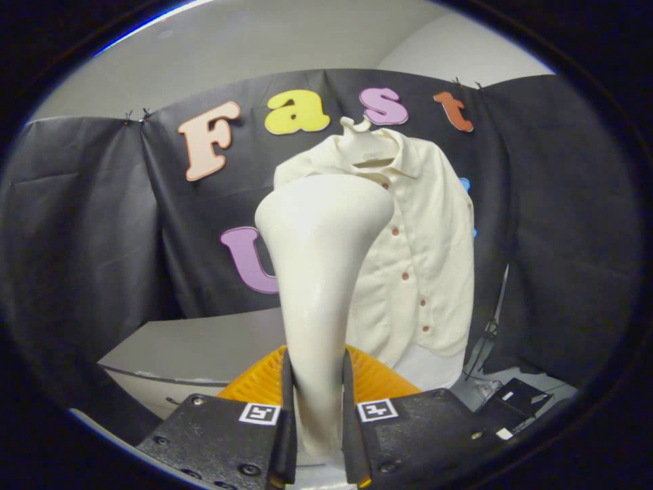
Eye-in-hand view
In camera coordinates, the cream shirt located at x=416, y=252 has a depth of 16 inches.
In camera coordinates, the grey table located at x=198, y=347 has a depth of 15 inches.
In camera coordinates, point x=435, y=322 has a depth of 16 inches.
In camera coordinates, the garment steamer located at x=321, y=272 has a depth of 5 inches.
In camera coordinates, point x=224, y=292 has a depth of 30 inches.
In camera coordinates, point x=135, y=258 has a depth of 20 inches.
